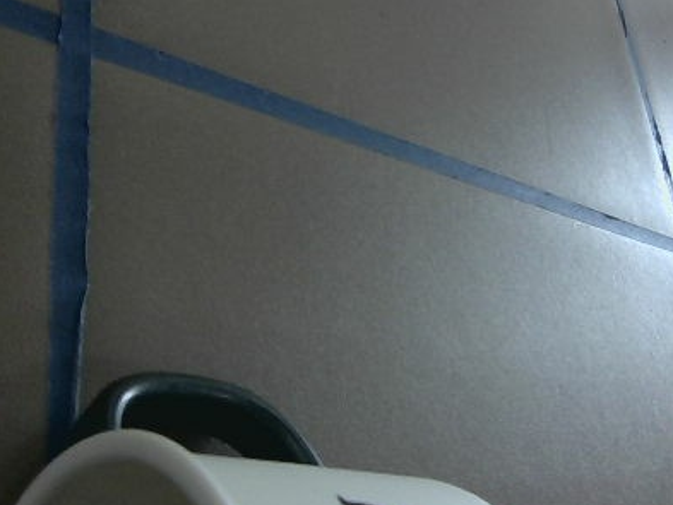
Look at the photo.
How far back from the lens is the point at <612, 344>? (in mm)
379
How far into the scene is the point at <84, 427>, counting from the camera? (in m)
0.181
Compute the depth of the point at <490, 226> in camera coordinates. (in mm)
338
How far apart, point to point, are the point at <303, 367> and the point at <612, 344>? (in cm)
19.9
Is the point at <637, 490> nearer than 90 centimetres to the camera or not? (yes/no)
Yes
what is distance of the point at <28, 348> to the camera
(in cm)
18.7
